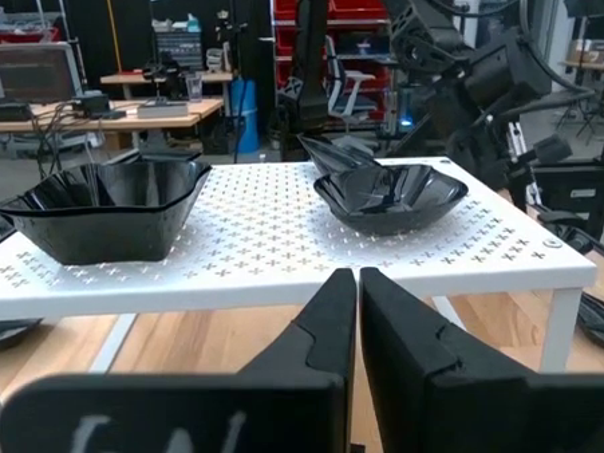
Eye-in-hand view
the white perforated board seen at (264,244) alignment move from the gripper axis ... left by 41 millimetres, then down by 42 millimetres
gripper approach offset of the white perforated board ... 125 millimetres
